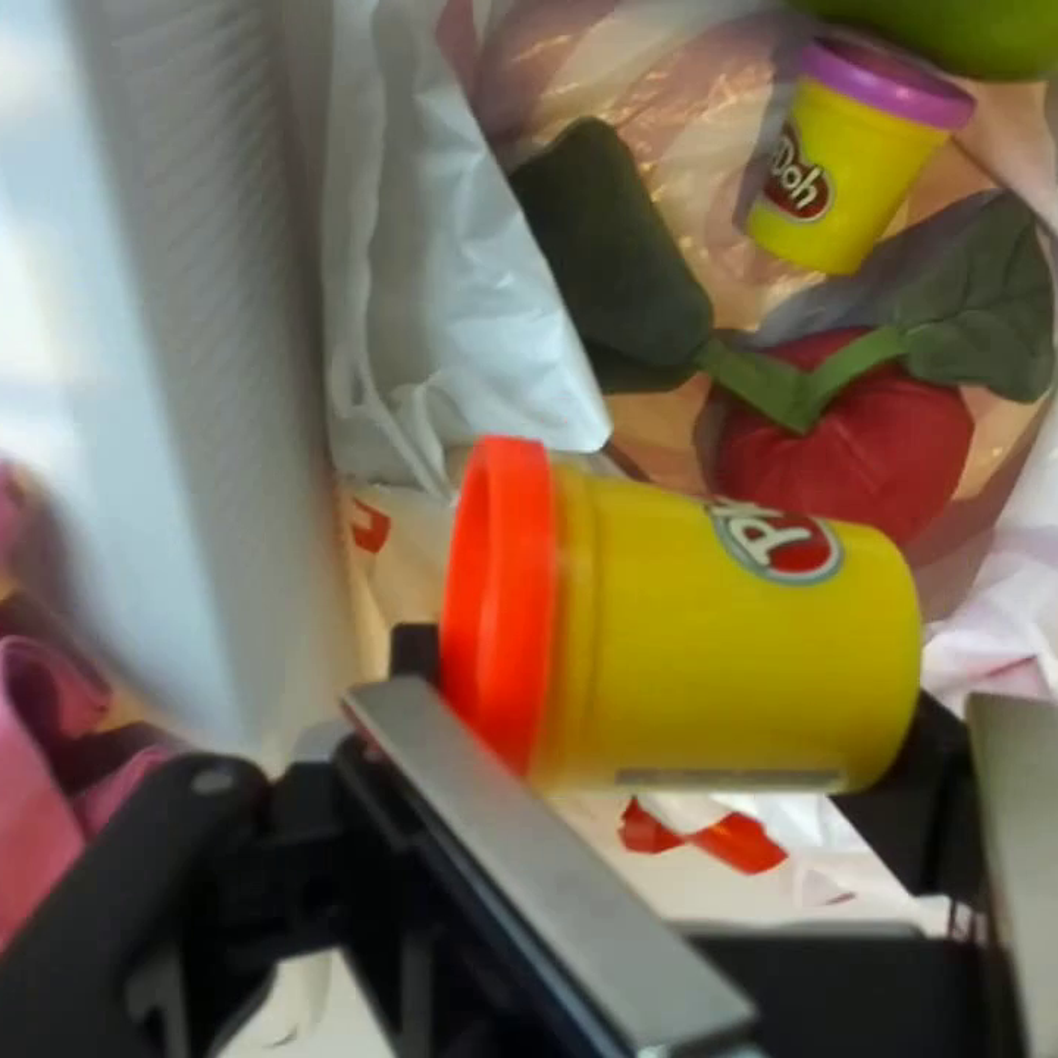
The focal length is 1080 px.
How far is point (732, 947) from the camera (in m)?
0.084
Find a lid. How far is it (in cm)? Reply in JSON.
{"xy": [886, 78], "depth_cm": 28.5}
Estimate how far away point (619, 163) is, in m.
0.330
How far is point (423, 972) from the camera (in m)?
0.103
